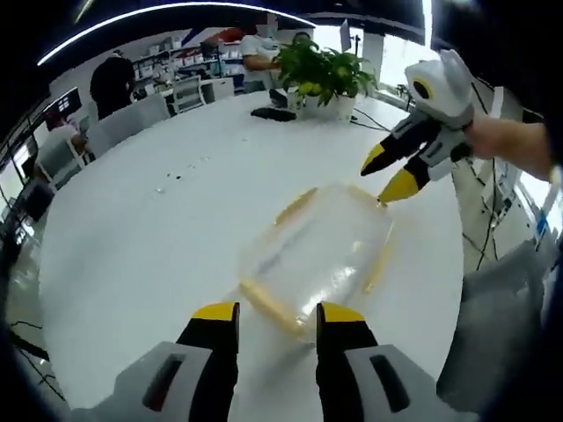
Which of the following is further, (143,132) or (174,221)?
(143,132)

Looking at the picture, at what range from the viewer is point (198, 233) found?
10.10 inches

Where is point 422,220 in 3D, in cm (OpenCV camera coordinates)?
(28.7, 0.5, 29.3)

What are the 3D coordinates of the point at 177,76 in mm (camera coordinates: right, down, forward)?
(-2448, -3396, 2973)

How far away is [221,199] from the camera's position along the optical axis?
1.010 feet

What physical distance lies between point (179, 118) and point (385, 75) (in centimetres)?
472.8

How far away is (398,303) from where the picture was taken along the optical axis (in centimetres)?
18.9

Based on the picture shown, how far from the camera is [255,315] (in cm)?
18.5

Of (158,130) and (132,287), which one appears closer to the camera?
(132,287)

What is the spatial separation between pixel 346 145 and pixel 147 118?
0.89 meters

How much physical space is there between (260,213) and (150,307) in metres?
0.21

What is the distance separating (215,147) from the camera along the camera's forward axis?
0.44 metres

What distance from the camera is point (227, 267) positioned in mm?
223

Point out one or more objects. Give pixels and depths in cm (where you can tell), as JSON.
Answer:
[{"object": "potted plant", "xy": [321, 75], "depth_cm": 47.9}, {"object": "clear plastic food container", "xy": [321, 251]}, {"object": "white table", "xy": [149, 237], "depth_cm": 24.5}]

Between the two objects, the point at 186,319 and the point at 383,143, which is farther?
the point at 383,143

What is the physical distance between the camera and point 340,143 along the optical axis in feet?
1.58

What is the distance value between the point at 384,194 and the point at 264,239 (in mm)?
165

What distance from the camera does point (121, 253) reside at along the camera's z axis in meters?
0.22
